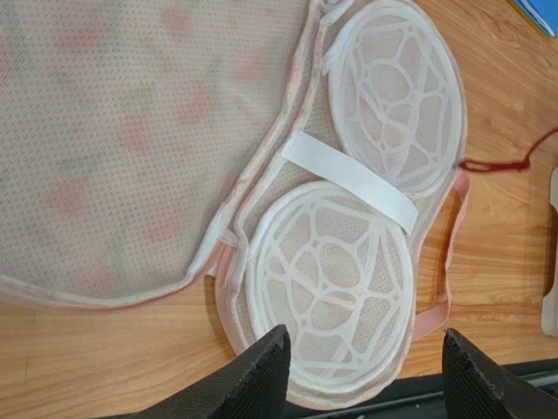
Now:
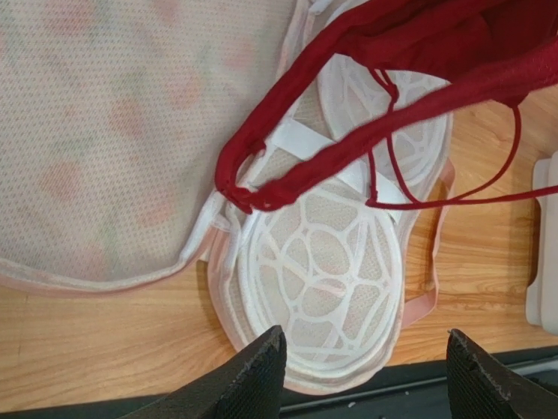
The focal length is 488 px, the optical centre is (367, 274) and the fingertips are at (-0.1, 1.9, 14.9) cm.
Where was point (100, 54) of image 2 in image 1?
[109, 70]
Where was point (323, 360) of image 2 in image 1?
[331, 375]
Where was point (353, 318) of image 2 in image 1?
[363, 332]
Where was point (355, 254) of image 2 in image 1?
[365, 266]
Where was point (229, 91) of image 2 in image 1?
[238, 104]
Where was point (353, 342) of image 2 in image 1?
[362, 356]
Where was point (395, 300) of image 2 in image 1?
[406, 313]
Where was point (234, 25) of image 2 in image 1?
[245, 37]
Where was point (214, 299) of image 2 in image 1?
[221, 314]
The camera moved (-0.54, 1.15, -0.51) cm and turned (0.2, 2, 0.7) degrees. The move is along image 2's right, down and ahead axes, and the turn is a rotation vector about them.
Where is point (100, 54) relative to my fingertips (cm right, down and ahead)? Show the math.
Same point in image 1: (109, 70)
Lens distortion: small
With the camera's turn undone = (109, 70) rotated by (-0.2, -2, -0.7) degrees = (85, 71)
Disparity in y = 71 - 54 = 17 px
Pixels from centre = 71 - 274 = -203 px
Depth = (focal length × move down - pixels from centre × move ahead) / disparity = (488 × 1.15 - (-203) × (-0.51)) / 17 = (561.2 - 103.53) / 17 = 457.67 / 17 = 26.9 cm
Right of the camera ≈ -14.9 cm
Down from the camera ≈ -12.3 cm
From the fingertips = (right, down, depth) - fingertips = (-14.9, -12.3, 26.9) - (-0.1, 1.9, 14.9) = (-14.8, -14.2, 12.0) cm
Is that point where the fingertips would close? no
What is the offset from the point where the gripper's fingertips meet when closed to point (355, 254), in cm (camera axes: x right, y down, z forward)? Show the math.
Same point in image 1: (365, 266)
Lens distortion: small
With the camera's turn undone = (365, 266) rotated by (-0.2, -2, -0.7) degrees = (348, 268)
Disparity in y = 268 - 254 = 14 px
Pixels from centre = 268 - 274 = -6 px
Depth = (focal length × move down - pixels from centre × move ahead) / disparity = (488 × 1.15 - (-6) × (-0.51)) / 14 = (561.2 - 3.06) / 14 = 558.14 / 14 = 39.9 cm
Right of the camera = (x - centre x) × depth / focal length = (355 - 367) × 39.9 / 488 = -1.0 cm
Down from the camera = (y - centre y) × depth / focal length = (254 - 274) × 39.9 / 488 = -1.6 cm
From the fingertips = (right, down, depth) - fingertips = (-1.0, -1.6, 39.9) - (-0.1, 1.9, 14.9) = (-0.9, -3.5, 25.0) cm
Is that point where the fingertips would close? no
